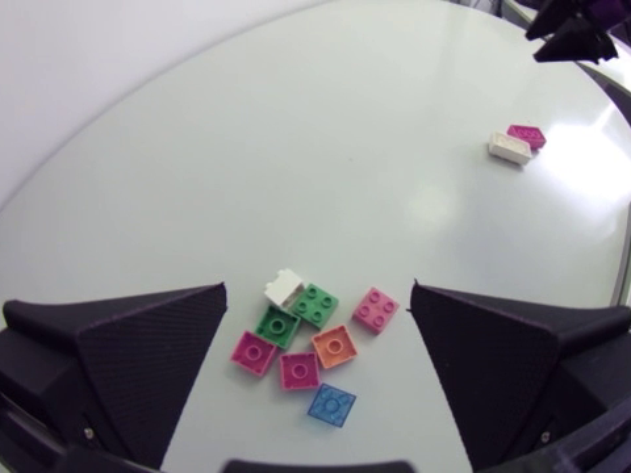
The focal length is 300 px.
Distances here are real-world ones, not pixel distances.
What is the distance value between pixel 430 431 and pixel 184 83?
2.125 ft

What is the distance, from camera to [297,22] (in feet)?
1.88

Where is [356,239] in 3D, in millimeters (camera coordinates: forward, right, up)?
(314, 44, -4)

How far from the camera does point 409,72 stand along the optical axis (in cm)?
45.3

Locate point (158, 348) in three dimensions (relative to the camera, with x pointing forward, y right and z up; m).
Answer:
(0.066, -0.041, -0.030)

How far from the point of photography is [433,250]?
30.3cm

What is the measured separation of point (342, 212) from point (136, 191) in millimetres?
287

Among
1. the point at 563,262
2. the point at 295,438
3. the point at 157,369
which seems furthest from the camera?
the point at 563,262

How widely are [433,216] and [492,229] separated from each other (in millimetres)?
77

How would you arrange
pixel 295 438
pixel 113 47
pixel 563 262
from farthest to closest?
pixel 113 47 → pixel 563 262 → pixel 295 438

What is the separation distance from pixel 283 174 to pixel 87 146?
1.336ft

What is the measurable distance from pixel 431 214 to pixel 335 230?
11.2cm

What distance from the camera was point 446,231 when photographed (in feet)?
1.02

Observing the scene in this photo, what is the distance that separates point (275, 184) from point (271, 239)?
0.242 feet

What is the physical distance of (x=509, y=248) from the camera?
296 millimetres

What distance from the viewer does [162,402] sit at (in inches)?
2.55

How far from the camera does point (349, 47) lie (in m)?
0.50

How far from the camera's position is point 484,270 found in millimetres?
288

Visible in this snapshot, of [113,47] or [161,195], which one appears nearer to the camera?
[161,195]

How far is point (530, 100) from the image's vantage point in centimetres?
42.1

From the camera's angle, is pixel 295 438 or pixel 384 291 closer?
pixel 295 438

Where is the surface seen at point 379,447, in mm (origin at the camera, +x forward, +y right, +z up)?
(218, 57, -193)

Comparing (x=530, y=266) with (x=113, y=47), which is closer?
(x=530, y=266)
